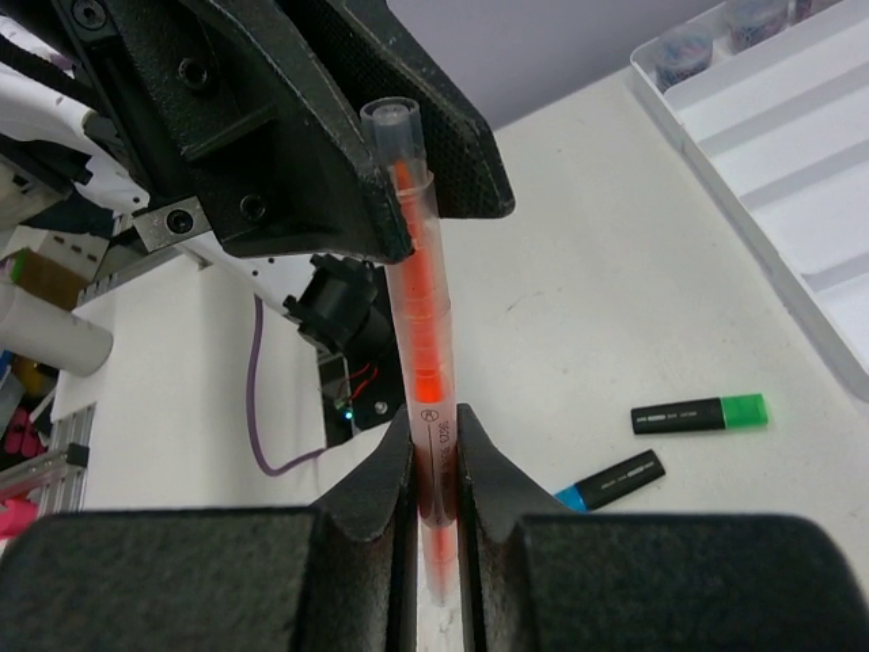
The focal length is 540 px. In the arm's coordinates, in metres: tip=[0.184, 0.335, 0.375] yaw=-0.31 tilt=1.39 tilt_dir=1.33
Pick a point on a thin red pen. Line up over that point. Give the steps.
Thin red pen: pixel (424, 340)
Spot straight below the gripper: (615, 547)
Offset right in the picture ≈ 0.018 m, after correcting for the viewing angle (in raw pixels, the point is left of the landing spot)
Offset up in the picture ≈ -0.009 m, after correcting for the viewing angle (in raw pixels, the point is above the landing spot)
Picture right, in the arm's axes = (cos(yaw), sin(yaw)) = (cos(-0.31), sin(-0.31)) = (0.952, -0.305)
Picture up, in the arm's axes = (-sin(yaw), cos(yaw)) = (0.305, 0.952)
Move = offset right · picture right + offset up · picture up = 0.018 · (0.952, -0.305) + (-0.009) · (0.305, 0.952) = (0.014, -0.014) m
New position = tip + move = (0.184, 0.335) + (0.014, -0.014) = (0.198, 0.321) m
Distance to move = √(0.014² + (-0.014)²) = 0.01980 m
Already lined up (within 0.02 m)? 0.01980 < 0.02, so yes
